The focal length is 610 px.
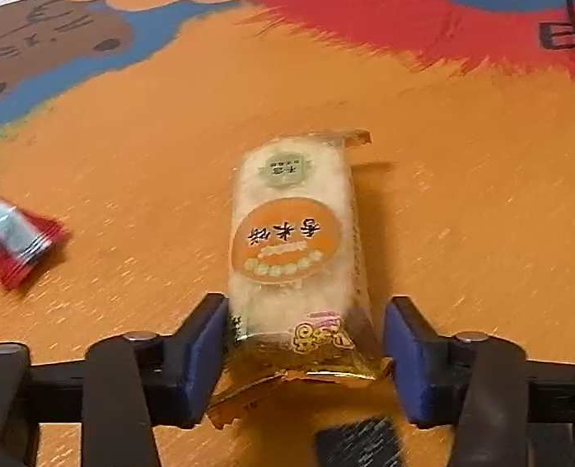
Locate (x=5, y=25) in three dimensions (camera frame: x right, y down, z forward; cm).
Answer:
(-20.1, -14.1, 38.4)

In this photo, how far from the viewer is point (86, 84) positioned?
0.30 metres

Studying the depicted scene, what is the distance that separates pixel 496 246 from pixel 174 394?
123mm

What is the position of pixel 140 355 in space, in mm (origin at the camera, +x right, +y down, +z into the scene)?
(-25, 21, 101)

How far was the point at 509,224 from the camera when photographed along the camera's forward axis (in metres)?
0.19

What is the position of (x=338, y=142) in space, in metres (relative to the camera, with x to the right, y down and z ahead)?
(0.016, -0.028, 0.189)

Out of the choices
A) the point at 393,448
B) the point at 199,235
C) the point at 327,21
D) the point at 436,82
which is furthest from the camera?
the point at 327,21

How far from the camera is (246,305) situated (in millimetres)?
140

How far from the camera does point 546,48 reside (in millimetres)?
261

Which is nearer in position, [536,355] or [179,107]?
[536,355]

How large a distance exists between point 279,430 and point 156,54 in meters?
0.22

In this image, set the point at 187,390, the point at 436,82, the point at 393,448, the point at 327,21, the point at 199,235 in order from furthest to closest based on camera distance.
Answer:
the point at 327,21 → the point at 436,82 → the point at 199,235 → the point at 393,448 → the point at 187,390

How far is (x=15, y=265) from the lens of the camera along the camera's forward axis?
0.654ft

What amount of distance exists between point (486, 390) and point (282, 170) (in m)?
0.10

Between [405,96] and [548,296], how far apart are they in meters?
0.11

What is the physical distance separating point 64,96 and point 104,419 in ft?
0.84

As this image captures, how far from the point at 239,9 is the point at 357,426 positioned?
25.8 cm

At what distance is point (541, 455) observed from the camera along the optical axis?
0.12 meters

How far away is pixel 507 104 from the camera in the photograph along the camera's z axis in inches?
9.30

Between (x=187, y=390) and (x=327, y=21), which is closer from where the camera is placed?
(x=187, y=390)

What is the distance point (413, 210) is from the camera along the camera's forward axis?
0.665 feet

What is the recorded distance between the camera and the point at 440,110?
0.24 metres
